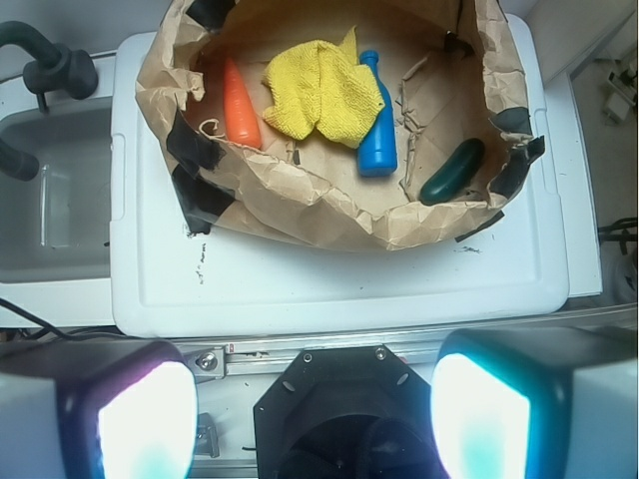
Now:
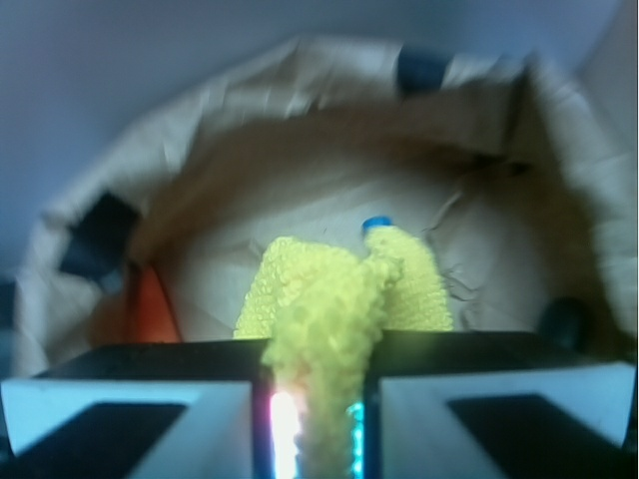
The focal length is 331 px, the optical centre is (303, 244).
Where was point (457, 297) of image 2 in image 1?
[409, 129]
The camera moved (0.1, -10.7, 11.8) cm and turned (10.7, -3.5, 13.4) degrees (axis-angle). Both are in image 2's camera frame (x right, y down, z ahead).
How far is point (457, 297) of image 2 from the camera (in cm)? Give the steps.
Match in image 1: (409, 129)
Lens distortion: small
Corrected for the turn = (409, 129) rotated by (-10.7, 3.5, -13.4) degrees = (404, 170)
Parallax in y = 170 - 297 = -127 px
Pixels from centre = 170 - 244 = -74 px
Depth = (focal length * move down - pixels from centre * move ahead) / parallax = (331 * (-10.7) - (-74) * 11.8) / (-127) = (-3541.7 - (-873.2)) / (-127) = -2668.5 / (-127) = 21.0 cm
